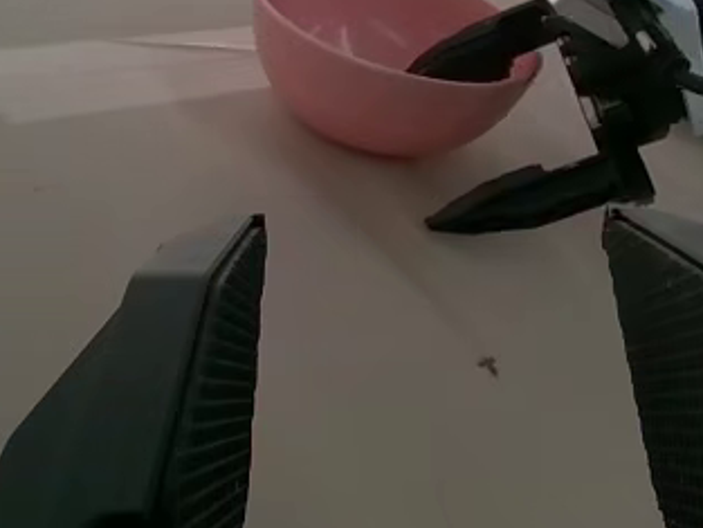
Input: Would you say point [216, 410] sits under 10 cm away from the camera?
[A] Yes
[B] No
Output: A
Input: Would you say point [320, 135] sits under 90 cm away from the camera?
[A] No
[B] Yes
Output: B
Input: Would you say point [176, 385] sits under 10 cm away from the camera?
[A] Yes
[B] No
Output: A
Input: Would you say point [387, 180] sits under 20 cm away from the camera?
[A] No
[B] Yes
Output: A
